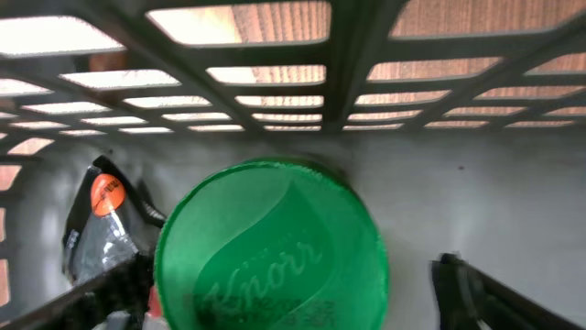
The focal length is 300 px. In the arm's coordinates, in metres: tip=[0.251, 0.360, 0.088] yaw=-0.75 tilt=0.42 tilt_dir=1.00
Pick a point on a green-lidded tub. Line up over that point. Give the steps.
Green-lidded tub: pixel (274, 247)
Spot straight below the gripper: (290, 270)
Gap right in the picture ~ -0.005 m
Gap up in the picture ~ 0.009 m
Picture right, in the arm's axes = (cos(yaw), sin(yaw)) = (cos(-0.75), sin(-0.75)) = (0.732, -0.682)
Picture up, in the arm's axes = (-sin(yaw), cos(yaw)) = (0.682, 0.732)
Move = gap right * picture right + gap up * picture up = -0.005 * (0.732, -0.682) + 0.009 * (0.682, 0.732) = (0.002, 0.010) m
New position = tip + move = (0.251, 0.360) + (0.002, 0.010) = (0.253, 0.370) m
Distance to move = sqrt(0.002**2 + 0.010**2) = 0.010 m
Already lined up (within 0.02 m)? 0.010 < 0.02, so yes
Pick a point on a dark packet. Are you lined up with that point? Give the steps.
Dark packet: pixel (101, 229)
Spot straight below the gripper: (290, 270)
Gap right in the picture ~ -0.103 m
Gap up in the picture ~ -0.003 m
Picture right, in the arm's axes = (cos(yaw), sin(yaw)) = (cos(-0.75), sin(-0.75)) = (0.732, -0.682)
Picture up, in the arm's axes = (-sin(yaw), cos(yaw)) = (0.682, 0.732)
Move = gap right * picture right + gap up * picture up = -0.103 * (0.732, -0.682) + (-0.003) * (0.682, 0.732) = (-0.077, 0.068) m
New position = tip + move = (0.251, 0.360) + (-0.077, 0.068) = (0.174, 0.428) m
Distance to move = sqrt((-0.077)**2 + 0.068**2) = 0.103 m
Lined up (within 0.02 m)? 0.103 >= 0.02, so no
